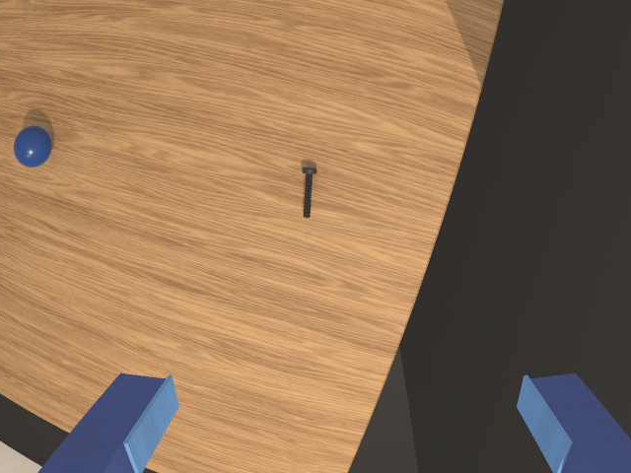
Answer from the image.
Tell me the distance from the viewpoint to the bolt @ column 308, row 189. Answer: Its depth is about 0.313 metres.
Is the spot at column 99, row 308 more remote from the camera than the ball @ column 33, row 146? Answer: yes
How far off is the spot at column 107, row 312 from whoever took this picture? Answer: I'd say 0.373 metres.
